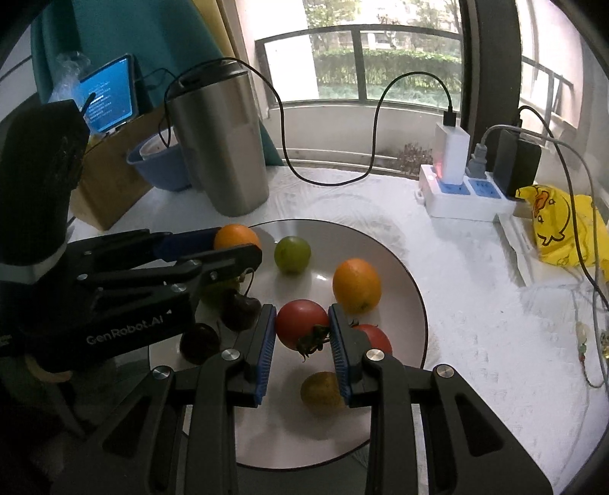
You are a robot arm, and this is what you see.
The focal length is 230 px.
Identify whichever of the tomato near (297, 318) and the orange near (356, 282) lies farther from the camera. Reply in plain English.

Of the tomato near (297, 318) and the orange near (356, 282), the one sitting further away is the orange.

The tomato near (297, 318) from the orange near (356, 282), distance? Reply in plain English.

The straight-line distance between the tomato near (297, 318) and the orange near (356, 282) is 4.6 cm.

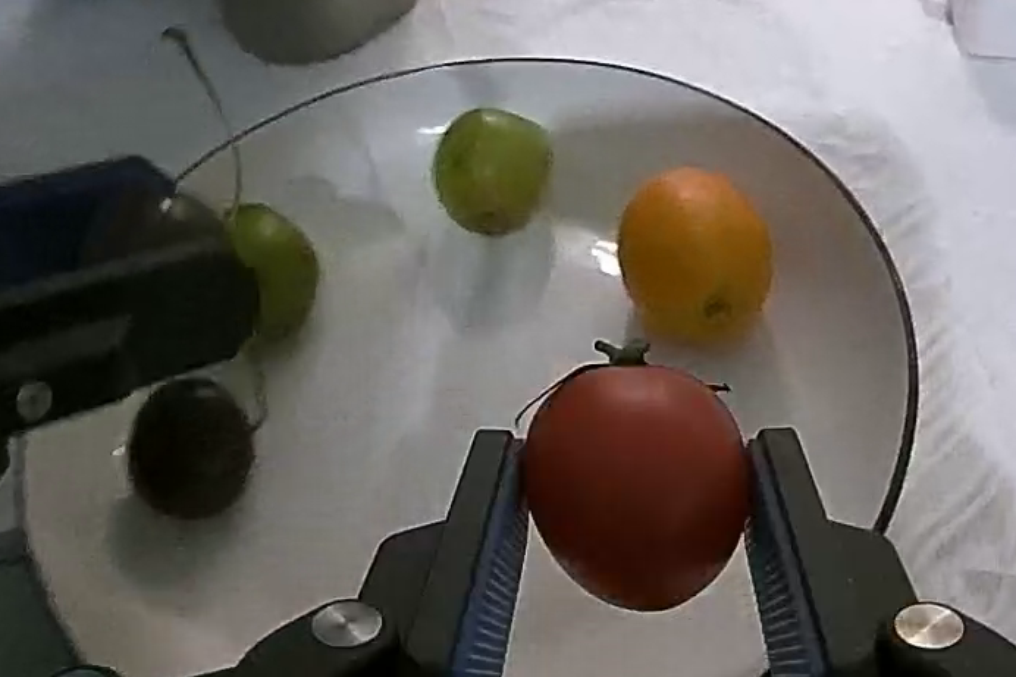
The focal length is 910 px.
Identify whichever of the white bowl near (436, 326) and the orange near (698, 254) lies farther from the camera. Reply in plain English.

Of the white bowl near (436, 326) and the orange near (698, 254), the one sitting further away is the white bowl.

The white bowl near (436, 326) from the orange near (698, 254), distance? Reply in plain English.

The straight-line distance between the white bowl near (436, 326) and the orange near (698, 254) is 6.5 cm.

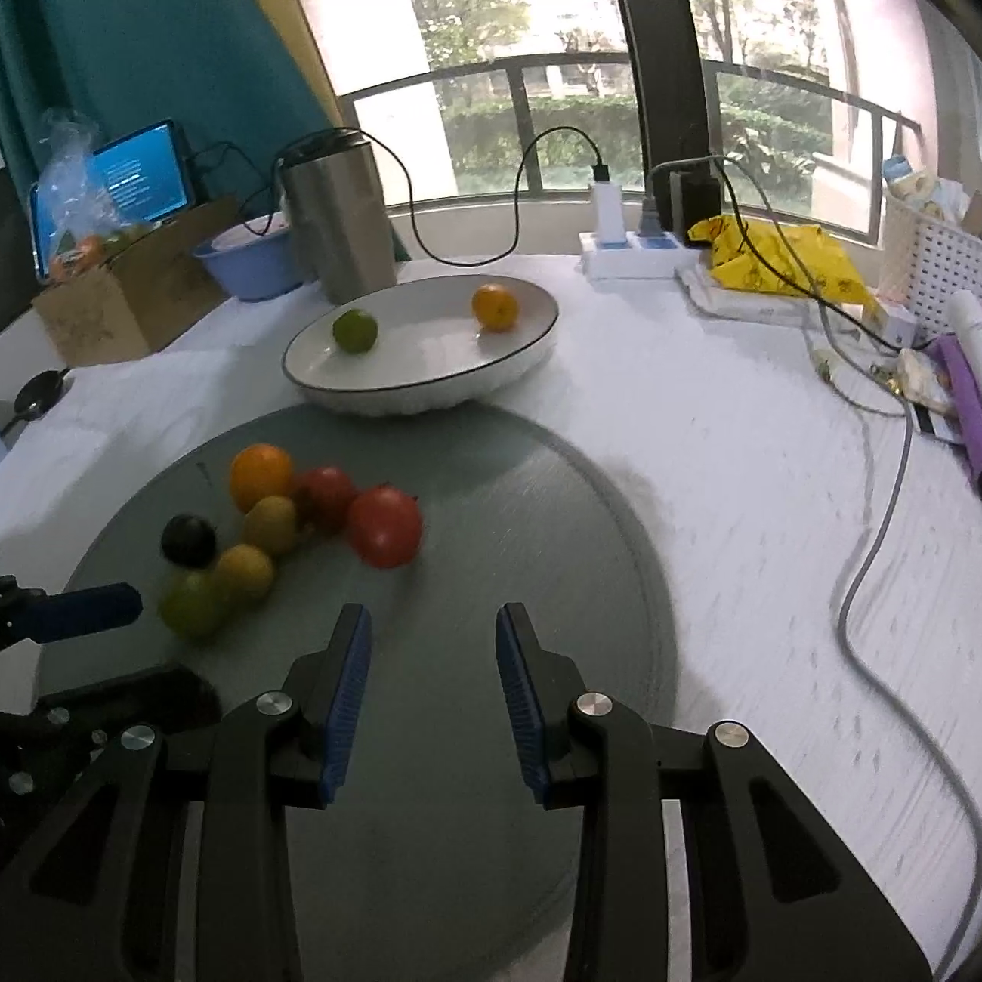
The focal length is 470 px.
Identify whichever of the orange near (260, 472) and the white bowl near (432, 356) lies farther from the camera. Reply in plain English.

Of the orange near (260, 472) and the white bowl near (432, 356), the one sitting further away is the white bowl.

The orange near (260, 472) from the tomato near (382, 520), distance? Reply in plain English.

The straight-line distance between the orange near (260, 472) and the tomato near (382, 520) is 7.5 cm.

